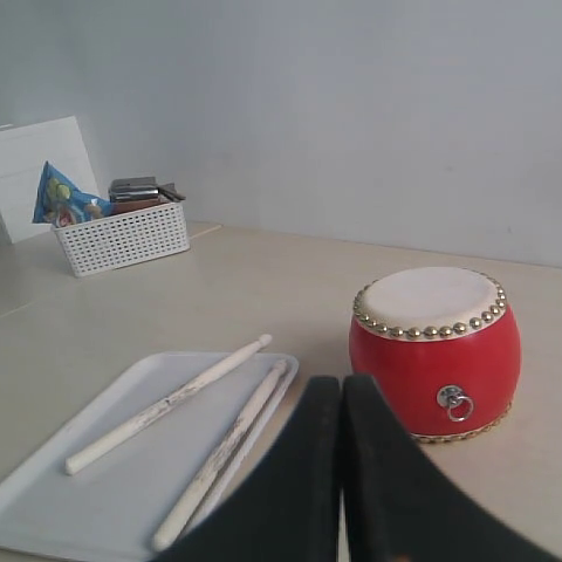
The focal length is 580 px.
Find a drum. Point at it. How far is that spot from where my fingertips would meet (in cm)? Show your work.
Where the fingertips would meet: at (342, 420), depth ≈ 12.0 cm
Drum: at (436, 349), depth ≈ 41.1 cm
Ahead = object depth - fingertip depth = 41.1 - 12.0 = 29.1 cm
Right of the fingertips ≈ 7.1 cm
Down from the fingertips ≈ 3.1 cm
Total distance = √(ahead² + right² + down²) = √(29.1² + 7.1² + 3.1²) = 30.1 cm
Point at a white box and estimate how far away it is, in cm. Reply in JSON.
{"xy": [20, 176], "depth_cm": 132.0}
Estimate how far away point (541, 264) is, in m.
0.729
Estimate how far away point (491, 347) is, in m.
0.421
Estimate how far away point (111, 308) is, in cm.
82.3
